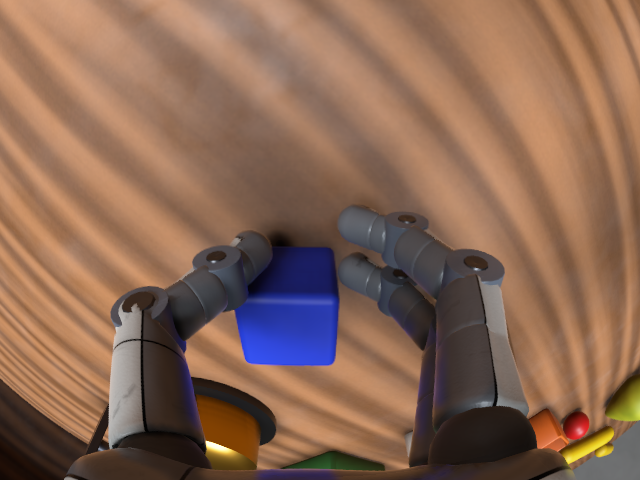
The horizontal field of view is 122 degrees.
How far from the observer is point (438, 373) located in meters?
0.05

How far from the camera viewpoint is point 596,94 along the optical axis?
0.371 ft

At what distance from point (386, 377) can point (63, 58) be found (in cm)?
30.2

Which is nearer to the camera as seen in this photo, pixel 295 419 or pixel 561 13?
pixel 561 13

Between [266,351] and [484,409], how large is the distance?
0.11 m

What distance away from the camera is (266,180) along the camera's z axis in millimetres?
141

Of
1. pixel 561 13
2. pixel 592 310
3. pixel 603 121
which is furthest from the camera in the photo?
pixel 592 310

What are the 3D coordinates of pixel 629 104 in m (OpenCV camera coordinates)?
(0.212, -0.093, 0.112)

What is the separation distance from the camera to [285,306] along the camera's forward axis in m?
0.12

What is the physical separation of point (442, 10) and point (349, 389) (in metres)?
0.25

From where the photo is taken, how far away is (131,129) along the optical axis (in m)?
0.12

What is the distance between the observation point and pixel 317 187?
0.14 meters

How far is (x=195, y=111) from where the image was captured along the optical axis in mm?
124

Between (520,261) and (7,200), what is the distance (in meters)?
0.37

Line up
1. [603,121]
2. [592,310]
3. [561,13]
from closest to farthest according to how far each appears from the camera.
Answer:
[561,13]
[603,121]
[592,310]

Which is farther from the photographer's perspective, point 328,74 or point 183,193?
point 183,193

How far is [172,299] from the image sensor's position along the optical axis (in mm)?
83

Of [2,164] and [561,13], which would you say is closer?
[561,13]

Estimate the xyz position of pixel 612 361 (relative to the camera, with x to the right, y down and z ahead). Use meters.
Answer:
(0.401, 0.167, 0.249)

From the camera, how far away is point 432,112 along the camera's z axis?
0.13m

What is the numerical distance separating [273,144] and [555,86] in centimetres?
15.7

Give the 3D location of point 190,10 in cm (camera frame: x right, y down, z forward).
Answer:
(-5.9, -10.5, 10.1)

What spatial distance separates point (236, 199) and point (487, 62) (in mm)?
143
